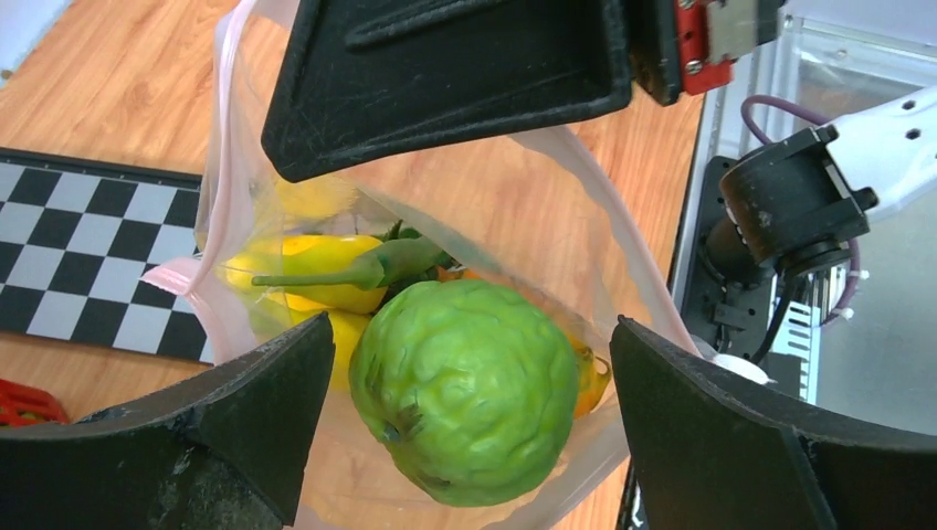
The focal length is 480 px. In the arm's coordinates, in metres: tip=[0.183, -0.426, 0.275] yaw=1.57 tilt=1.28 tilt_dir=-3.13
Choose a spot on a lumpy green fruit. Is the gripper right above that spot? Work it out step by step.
Lumpy green fruit: pixel (463, 372)
Spot straight below the gripper: (472, 325)
Gap right in the image ≈ -0.002 m
Gap up in the image ≈ -0.017 m
Image right, in the arm's axes = (cos(yaw), sin(yaw)) = (cos(1.57), sin(1.57)) = (0.001, 1.000)
Image up, in the arm's axes = (-sin(yaw), cos(yaw)) = (-1.000, 0.001)
Move = gap right × image right + gap up × image up = -0.002 × (0.001, 1.000) + (-0.017) × (-1.000, 0.001) = (0.017, -0.002) m
New position = tip + move = (0.183, -0.426) + (0.017, -0.002) = (0.200, -0.428) m
Length of the move = √(0.017² + (-0.002)²) = 0.017 m
Lined up (within 0.02 m)? 0.017 < 0.02, so yes
